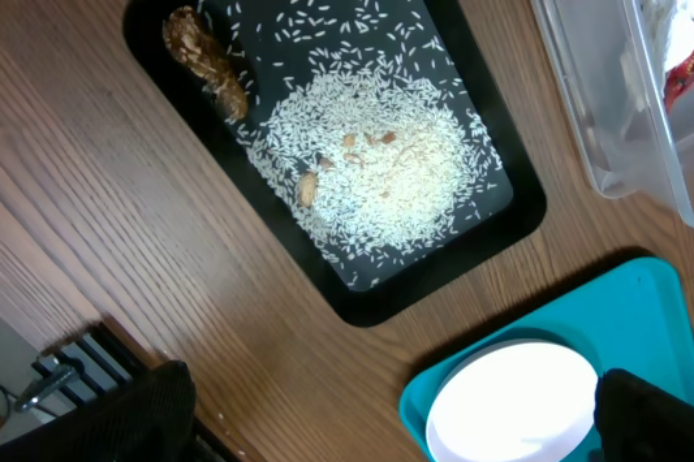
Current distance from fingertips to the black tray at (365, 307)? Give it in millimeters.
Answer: 272 millimetres
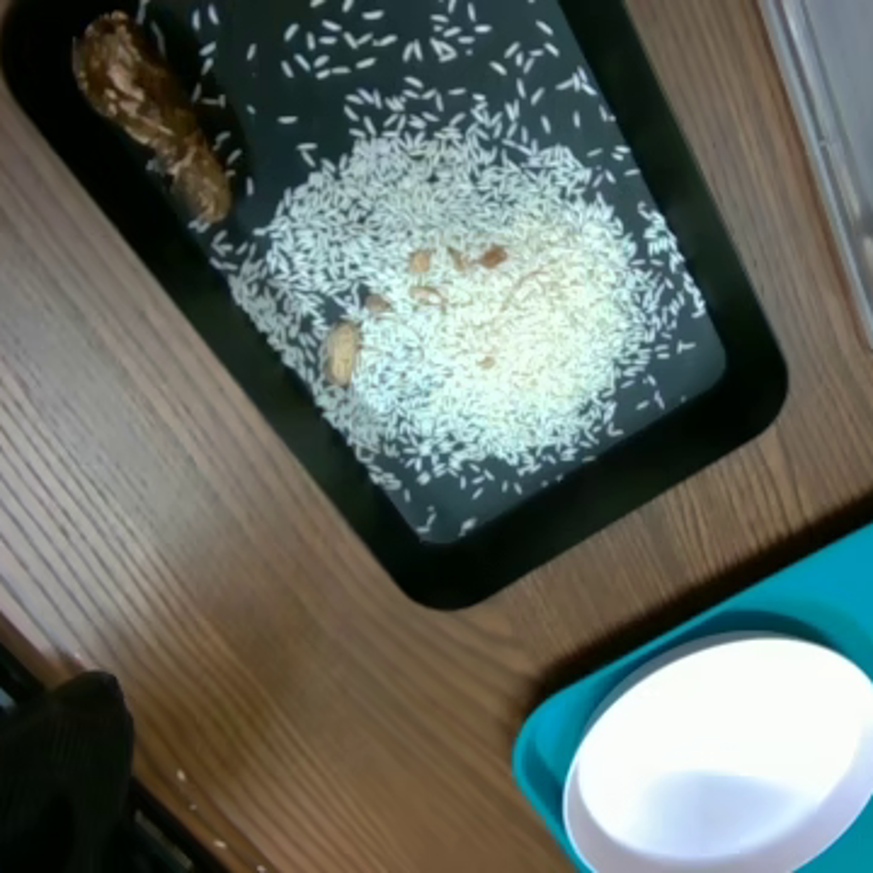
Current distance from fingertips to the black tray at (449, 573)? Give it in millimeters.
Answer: 272 millimetres
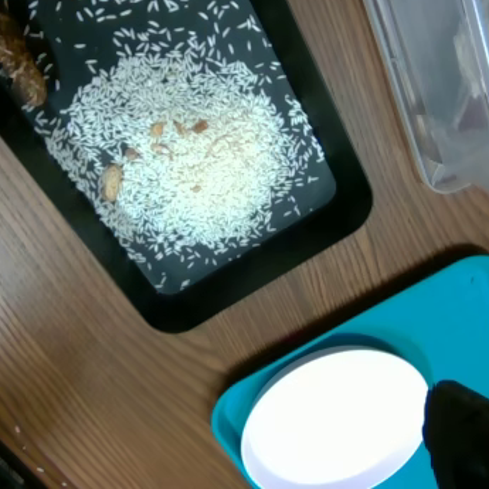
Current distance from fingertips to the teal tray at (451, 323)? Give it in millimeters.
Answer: 410 millimetres
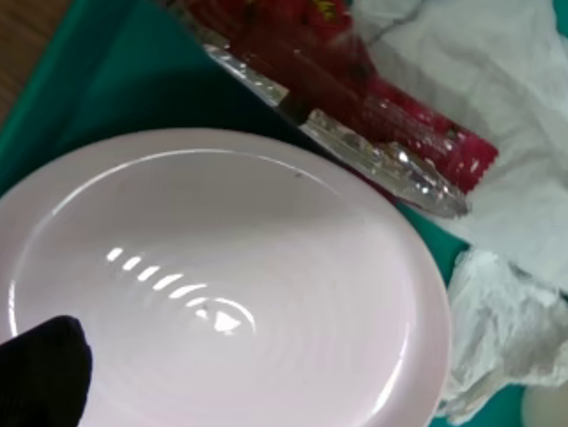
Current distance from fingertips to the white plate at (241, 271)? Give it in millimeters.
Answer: 138 millimetres
